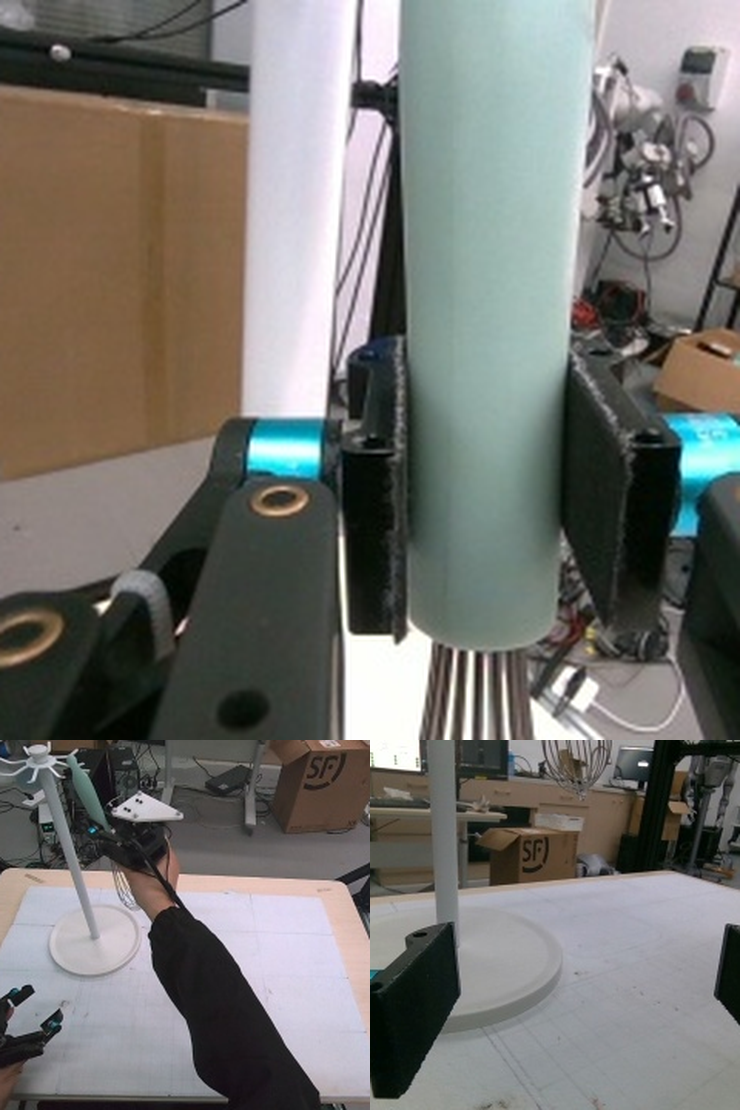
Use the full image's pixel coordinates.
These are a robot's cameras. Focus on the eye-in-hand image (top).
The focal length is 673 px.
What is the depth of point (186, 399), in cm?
183.2
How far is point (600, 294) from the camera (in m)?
3.264
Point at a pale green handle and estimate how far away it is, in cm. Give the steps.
Location: (482, 310)
Endpoints: (408, 321), (569, 326)
Size in the image = sqrt((569 - 408)^2 + (326 - 321)^2) = 161 px
Actual size ≈ 2.2 cm
Distance = focal length * actual size / size in the image = 673 * 2.2 / 161 = 9.2 cm
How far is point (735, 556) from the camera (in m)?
0.063
